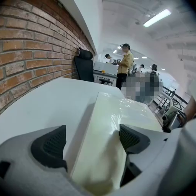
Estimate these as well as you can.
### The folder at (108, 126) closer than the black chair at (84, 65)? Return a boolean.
true

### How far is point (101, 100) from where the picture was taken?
approximately 14.2 cm

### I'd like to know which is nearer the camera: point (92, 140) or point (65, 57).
point (92, 140)

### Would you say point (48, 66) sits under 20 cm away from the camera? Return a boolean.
false

